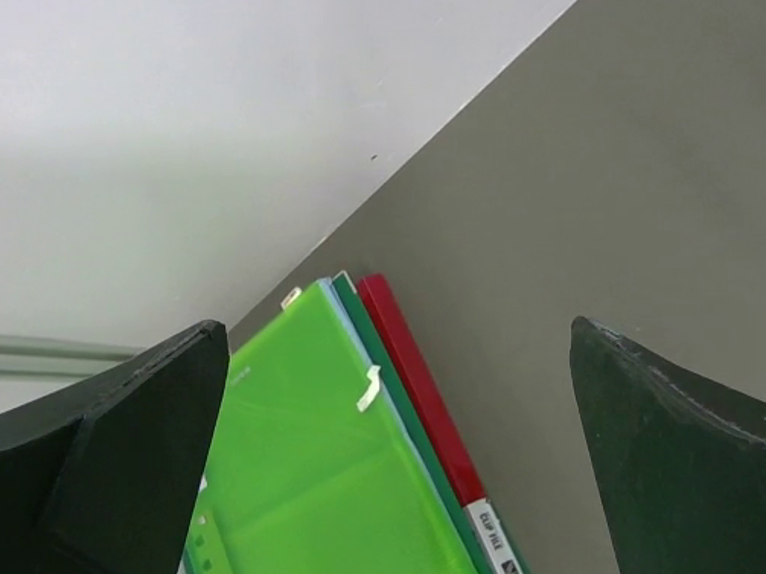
Prompt: If the hand keeps moving straight where it points, how far until the fingertips are level with the small white label near <486, 526> in inches? Roughly is fine. Number only.
Response: 2

Prompt: Camera view: the small white label near <486, 526> left or right of the gripper?
Response: right

Prompt: In which direction and by how much should the end effector translate sideways to align with the big green binder near <320, 521> in inches? Roughly is fine. Number only. Use signs: + is left.
Response: 2

